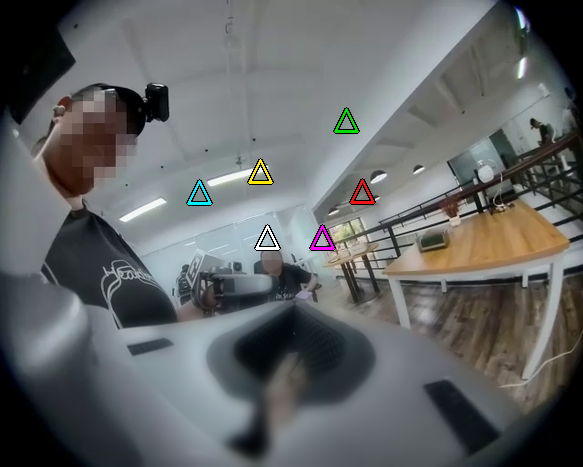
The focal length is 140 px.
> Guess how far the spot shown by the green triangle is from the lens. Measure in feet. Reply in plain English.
From the lens, the spot shown by the green triangle is about 6.4ft away.
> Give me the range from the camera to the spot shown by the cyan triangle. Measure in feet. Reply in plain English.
The spot shown by the cyan triangle has a depth from the camera of 11.3ft.
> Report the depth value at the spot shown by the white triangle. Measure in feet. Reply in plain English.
Along the camera's viewing axis, the spot shown by the white triangle is 12.1ft out.
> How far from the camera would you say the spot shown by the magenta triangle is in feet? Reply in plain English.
The distance from the camera to the spot shown by the magenta triangle comes out to 13.2ft.
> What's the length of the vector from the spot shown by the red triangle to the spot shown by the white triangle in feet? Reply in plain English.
A string stretched from the spot shown by the red triangle to the spot shown by the white triangle would measure 20.1ft.
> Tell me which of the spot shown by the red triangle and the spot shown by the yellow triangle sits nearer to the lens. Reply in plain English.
Looking at the spot shown by the red triangle and the spot shown by the yellow triangle, the camera sits closer to the spot shown by the yellow triangle.
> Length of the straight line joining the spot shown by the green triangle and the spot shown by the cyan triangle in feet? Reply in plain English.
As the crow flies, the spot shown by the green triangle to the spot shown by the cyan triangle is 13.2ft.
